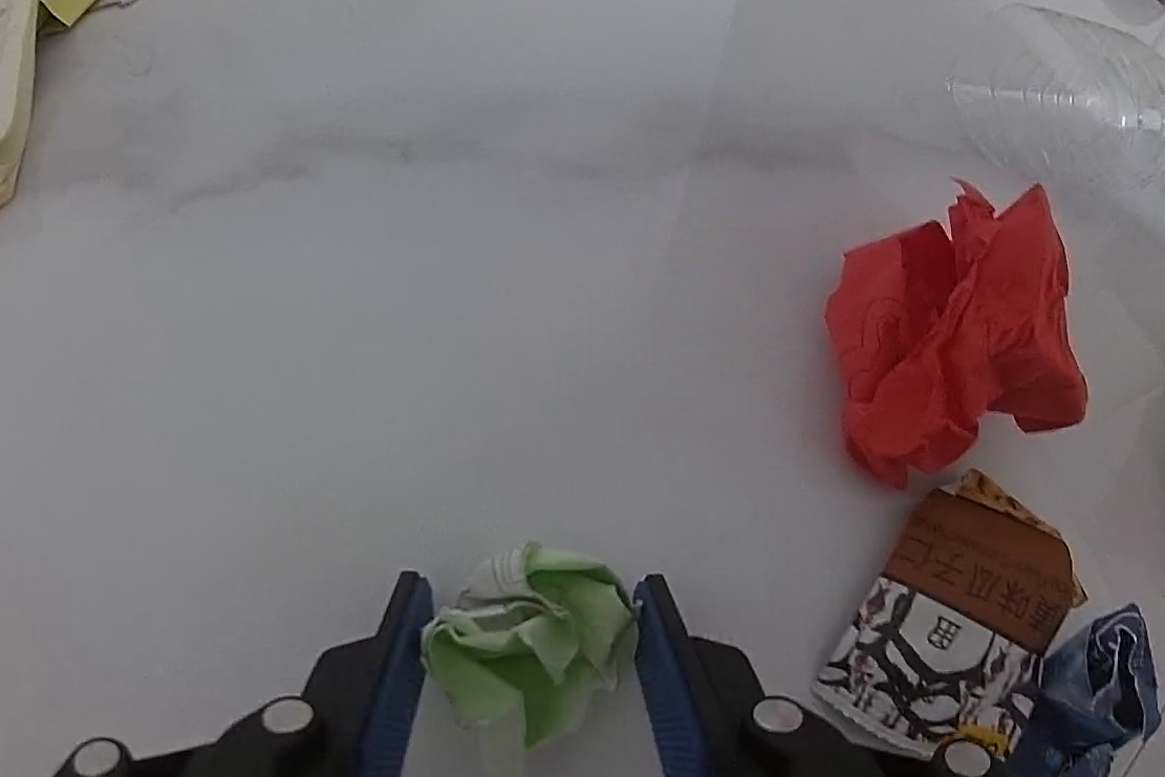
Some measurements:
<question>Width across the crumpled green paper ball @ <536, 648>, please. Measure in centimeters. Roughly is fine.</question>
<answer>My estimate is 4 cm.</answer>
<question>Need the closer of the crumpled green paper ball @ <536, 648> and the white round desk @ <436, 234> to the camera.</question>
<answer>The crumpled green paper ball is nearer.</answer>
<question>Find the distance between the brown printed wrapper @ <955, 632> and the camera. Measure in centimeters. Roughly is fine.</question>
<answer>The brown printed wrapper @ <955, 632> sits about 11 cm away.</answer>
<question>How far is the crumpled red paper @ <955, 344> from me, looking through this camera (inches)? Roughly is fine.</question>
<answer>Roughly 4 in.</answer>
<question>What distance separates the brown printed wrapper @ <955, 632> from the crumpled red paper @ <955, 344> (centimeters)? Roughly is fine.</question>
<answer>That's roughly 6 cm.</answer>
